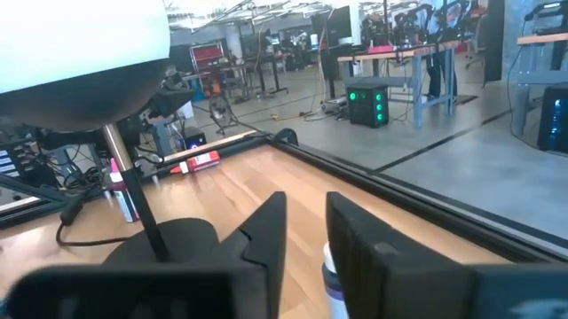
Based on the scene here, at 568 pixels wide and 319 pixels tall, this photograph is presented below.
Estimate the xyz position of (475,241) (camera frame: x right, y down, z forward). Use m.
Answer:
(0.219, 0.095, 0.329)

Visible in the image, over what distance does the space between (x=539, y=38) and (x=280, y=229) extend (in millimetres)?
2608

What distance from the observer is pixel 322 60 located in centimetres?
402.0

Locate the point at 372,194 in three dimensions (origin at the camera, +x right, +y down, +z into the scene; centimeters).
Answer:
(14.2, 5.7, 46.3)

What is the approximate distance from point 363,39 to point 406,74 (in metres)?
0.698

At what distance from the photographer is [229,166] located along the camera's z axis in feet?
2.314

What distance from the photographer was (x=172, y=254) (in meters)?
0.364

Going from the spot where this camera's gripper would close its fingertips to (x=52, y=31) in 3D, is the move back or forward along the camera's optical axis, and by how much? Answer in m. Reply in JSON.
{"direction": "forward", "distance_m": 0.105}

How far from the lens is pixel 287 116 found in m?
4.218

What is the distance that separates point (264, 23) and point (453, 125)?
10.151 ft

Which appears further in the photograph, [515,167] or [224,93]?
[224,93]

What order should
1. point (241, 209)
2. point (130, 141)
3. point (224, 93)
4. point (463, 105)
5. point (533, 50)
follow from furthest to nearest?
point (224, 93), point (463, 105), point (533, 50), point (130, 141), point (241, 209)

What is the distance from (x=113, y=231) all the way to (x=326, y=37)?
382.9cm

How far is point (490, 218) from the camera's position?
1.577 meters

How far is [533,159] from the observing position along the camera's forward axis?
2085 millimetres

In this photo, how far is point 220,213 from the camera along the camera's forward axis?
493 mm

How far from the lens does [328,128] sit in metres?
3.557

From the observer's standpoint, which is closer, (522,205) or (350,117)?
(522,205)

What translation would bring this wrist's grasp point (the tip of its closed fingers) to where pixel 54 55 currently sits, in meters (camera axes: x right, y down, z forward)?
(-0.183, -0.097, 0.108)

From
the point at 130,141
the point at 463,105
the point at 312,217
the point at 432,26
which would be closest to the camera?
the point at 312,217

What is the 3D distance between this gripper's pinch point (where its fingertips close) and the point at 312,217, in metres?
0.332

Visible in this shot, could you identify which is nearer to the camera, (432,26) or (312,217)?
(312,217)

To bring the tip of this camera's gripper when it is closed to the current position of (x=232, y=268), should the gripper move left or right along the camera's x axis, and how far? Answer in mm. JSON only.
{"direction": "left", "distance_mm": 18}

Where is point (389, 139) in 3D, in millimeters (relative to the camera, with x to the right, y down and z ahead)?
(1061, -193, 2908)

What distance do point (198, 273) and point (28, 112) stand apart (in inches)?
11.27

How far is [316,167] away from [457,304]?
57.2cm

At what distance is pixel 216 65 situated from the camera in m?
4.478
